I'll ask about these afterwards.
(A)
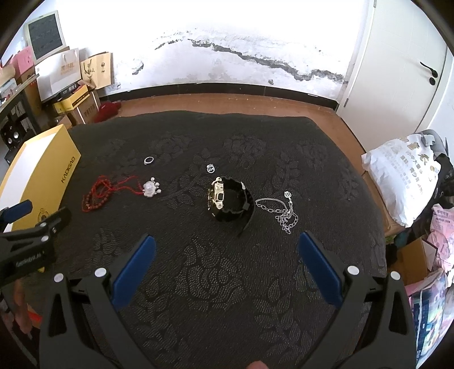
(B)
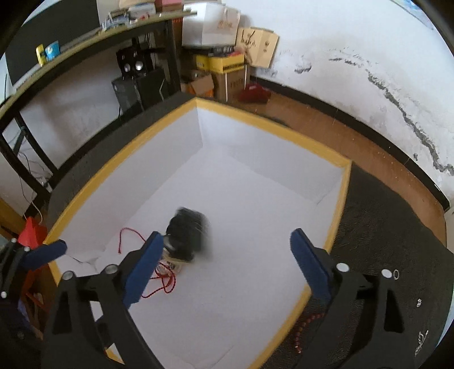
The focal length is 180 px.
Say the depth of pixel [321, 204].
Around 220 mm
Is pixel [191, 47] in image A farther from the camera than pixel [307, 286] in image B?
Yep
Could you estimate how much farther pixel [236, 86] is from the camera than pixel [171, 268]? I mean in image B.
Around 1006 mm
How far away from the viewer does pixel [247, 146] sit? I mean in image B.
Around 254 mm
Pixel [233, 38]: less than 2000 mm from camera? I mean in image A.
Yep
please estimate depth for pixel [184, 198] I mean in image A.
Around 276 mm
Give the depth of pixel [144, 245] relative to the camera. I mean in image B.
Around 90 mm
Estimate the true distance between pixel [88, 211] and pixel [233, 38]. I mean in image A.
Around 1473 mm
